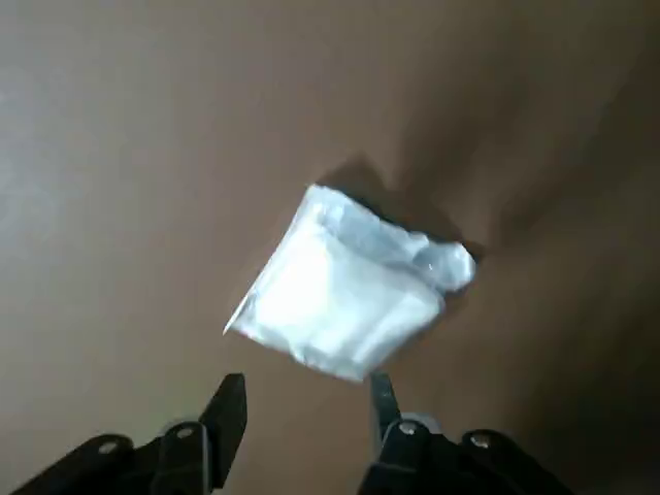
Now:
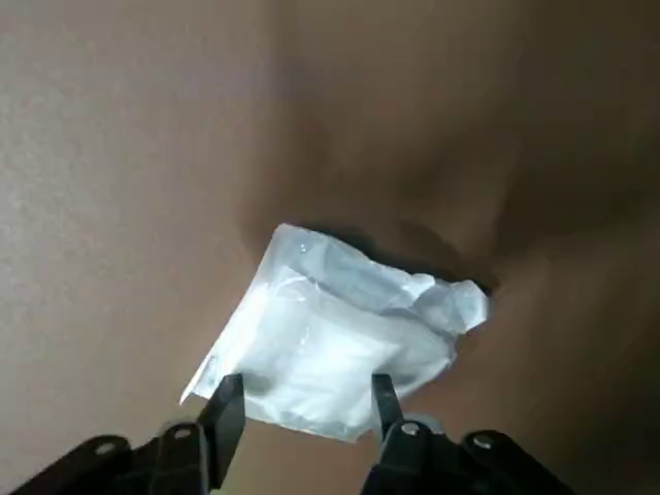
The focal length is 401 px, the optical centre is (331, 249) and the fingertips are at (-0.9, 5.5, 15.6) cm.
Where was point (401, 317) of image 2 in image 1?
[401, 269]
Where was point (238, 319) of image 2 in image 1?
[274, 263]
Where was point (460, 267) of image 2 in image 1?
[454, 235]
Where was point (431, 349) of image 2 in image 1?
[424, 299]
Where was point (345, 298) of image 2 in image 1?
[358, 250]
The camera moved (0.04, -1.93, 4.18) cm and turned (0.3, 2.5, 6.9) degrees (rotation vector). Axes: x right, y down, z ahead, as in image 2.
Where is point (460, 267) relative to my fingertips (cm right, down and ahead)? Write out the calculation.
Match in image 1: (454, 235)
Lens distortion: small
With the camera's turn undone = (454, 235) rotated by (-0.3, -2.5, -6.9) degrees = (433, 224)
Disparity in y = 224 − 267 = -43 px
Pixels from centre = 224 − 249 = -25 px
Depth = (focal length × move down − pixels from centre × move ahead) / disparity = (401 × (-1.93) − (-25) × 4.18) / (-43) = (-773.93 − (-104.5)) / (-43) = -669.43 / (-43) = 15.6 cm
Right of the camera = (x − centre x) × depth / focal length = (460 − 331) × 15.6 / 401 = 5.0 cm
Down from the camera = (y − centre y) × depth / focal length = (267 − 249) × 15.6 / 401 = 0.7 cm
From the fingertips = (right, down, depth) − fingertips = (5.0, 0.7, 15.6) − (-0.9, 5.5, 15.6) = (5.9, -4.8, 0.0) cm
Is that point where the fingertips would close? no
